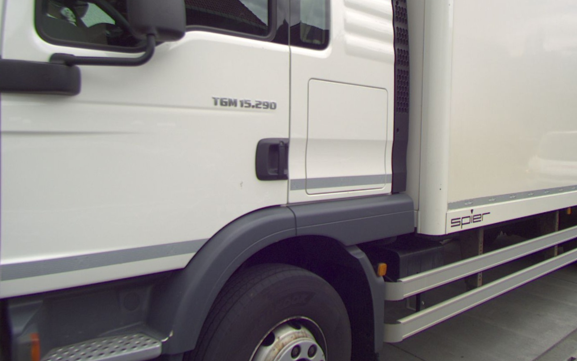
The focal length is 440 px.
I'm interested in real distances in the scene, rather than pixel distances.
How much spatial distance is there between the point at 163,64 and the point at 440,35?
5.71 feet

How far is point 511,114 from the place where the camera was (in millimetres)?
3132

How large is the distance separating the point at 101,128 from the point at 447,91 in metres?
1.98

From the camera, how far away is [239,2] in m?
1.59

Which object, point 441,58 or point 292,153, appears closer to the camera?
point 292,153

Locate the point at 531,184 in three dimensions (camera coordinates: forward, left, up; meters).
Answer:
(3.24, -1.80, -0.03)

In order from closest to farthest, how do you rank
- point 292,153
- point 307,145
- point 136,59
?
point 136,59, point 292,153, point 307,145

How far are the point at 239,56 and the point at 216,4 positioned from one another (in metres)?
0.25

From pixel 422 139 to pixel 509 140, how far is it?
2.88 ft

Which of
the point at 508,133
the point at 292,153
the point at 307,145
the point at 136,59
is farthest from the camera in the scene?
the point at 508,133

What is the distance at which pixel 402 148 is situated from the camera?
2.58 meters

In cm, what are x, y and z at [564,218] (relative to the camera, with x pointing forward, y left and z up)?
(562, -355, -48)

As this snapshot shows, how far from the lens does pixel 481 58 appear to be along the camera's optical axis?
283 cm

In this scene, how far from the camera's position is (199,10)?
1419 mm

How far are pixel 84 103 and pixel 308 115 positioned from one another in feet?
3.14

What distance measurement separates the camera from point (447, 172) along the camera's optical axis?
2.67 m

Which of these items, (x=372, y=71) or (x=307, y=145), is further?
(x=372, y=71)

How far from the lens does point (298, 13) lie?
202 centimetres

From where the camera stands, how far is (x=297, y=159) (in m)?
2.12

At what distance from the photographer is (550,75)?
3.51m

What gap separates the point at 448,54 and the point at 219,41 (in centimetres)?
148

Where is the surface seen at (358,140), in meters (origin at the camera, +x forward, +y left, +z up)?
(2.30, -0.37, 0.20)

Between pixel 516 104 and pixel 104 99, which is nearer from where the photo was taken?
pixel 104 99
